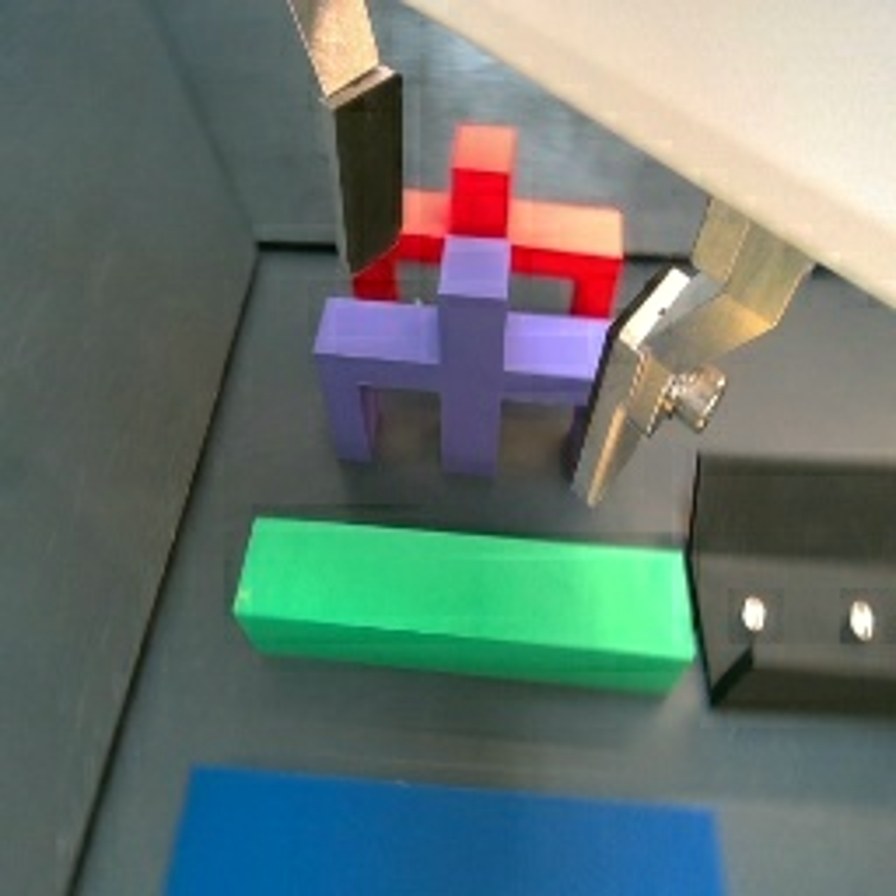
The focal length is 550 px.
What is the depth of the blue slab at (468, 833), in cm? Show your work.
True size: about 19.8 cm
Endpoints: (180, 833), (715, 833)
Size in the image = 715 - 180 = 535 px
Distance = focal length * true size / size in the image = 550 * 19.8 / 535 = 20.4 cm
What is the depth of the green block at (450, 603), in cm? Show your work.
True size: about 19.8 cm
Endpoints: (240, 586), (690, 623)
Size in the image = sqrt((690 - 240)^2 + (623 - 586)^2) = 452 px
Distance = focal length * true size / size in the image = 550 * 19.8 / 452 = 24.1 cm
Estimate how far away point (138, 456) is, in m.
0.289
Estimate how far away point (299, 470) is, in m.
0.318
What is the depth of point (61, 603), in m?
0.244
